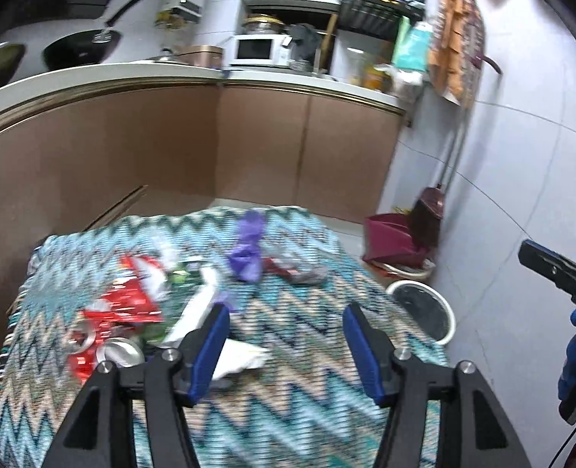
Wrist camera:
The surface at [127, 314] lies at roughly 17 centimetres from the camera.
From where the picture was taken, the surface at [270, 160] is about 118 centimetres away.
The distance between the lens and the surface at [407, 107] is 88 centimetres.
